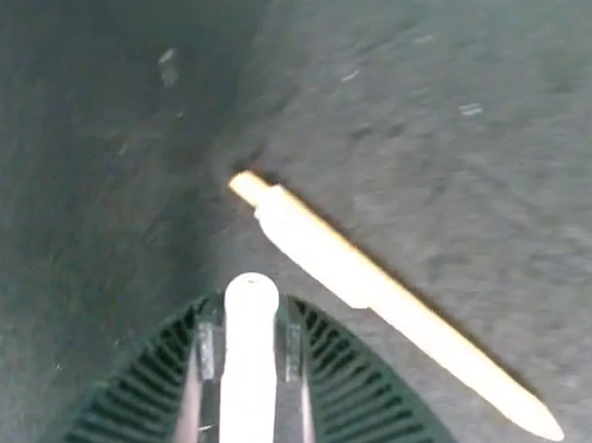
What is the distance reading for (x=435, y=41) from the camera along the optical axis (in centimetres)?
17.1

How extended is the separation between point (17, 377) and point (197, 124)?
115 mm

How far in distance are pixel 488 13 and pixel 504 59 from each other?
0.015 metres

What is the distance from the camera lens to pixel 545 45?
17.0 centimetres

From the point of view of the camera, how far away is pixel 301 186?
0.181 meters

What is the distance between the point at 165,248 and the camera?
18.7cm

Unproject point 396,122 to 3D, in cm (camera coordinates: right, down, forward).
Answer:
(3.3, -3.2, 17.7)

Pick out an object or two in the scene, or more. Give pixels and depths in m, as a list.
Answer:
- white pen [251,401]: 0.132 m
- yellowish pen [386,294]: 0.185 m

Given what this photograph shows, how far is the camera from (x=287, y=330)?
0.403 ft

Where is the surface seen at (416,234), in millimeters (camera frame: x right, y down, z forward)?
(41, 5, 185)

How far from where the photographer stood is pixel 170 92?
0.177 meters

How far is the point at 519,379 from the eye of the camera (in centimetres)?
19.4

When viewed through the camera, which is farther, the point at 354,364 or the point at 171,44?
the point at 171,44

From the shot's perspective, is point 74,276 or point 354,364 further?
point 74,276

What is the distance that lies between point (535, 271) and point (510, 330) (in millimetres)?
23

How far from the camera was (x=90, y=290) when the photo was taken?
19.1 cm

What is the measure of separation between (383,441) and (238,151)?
0.114m
